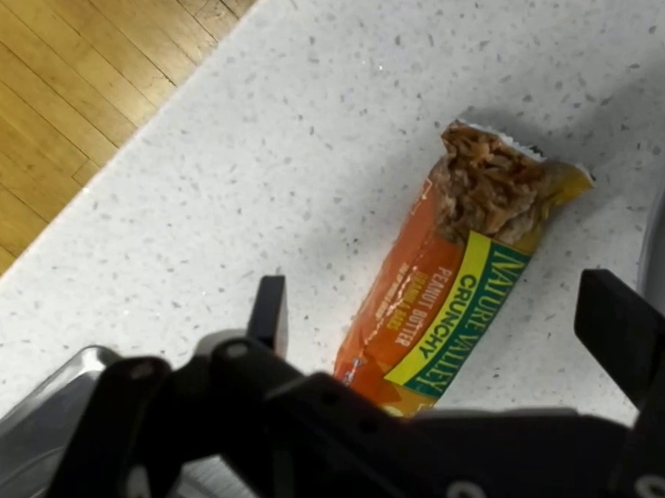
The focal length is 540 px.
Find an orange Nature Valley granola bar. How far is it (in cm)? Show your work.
Location: (472, 230)
Opposite edges: (401, 231), (502, 303)
Span in pixels = sqrt((502 - 401)**2 + (303 - 231)**2) = 124 px
True span ~ 4.3 cm
Depth = focal length * true span / span in pixels = 540 * 4.3 / 124 = 18.7 cm
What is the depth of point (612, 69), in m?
0.181
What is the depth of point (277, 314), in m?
0.133
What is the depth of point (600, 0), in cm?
17.3
